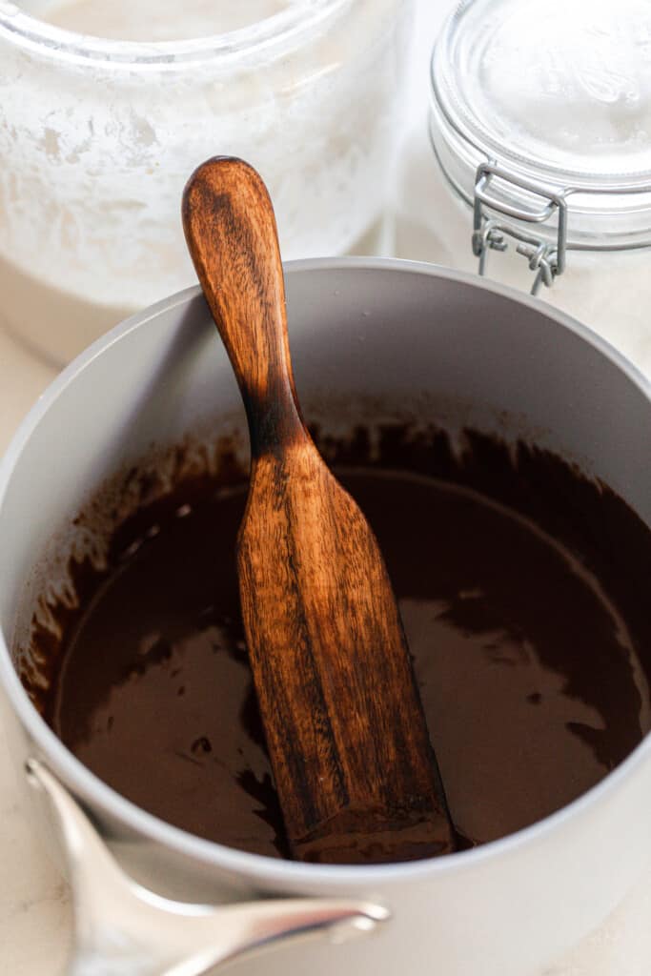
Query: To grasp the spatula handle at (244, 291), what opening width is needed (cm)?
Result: Just about 2.4cm.
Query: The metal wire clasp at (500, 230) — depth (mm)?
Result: 647mm.
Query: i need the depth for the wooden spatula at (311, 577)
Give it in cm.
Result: I'd estimate 59.5cm.
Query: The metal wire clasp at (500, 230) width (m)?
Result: The metal wire clasp at (500, 230): about 0.037m.
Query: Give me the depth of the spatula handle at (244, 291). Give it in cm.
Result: Its depth is about 59.2cm.
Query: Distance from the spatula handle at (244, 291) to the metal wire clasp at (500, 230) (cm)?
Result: I get 10.7cm.
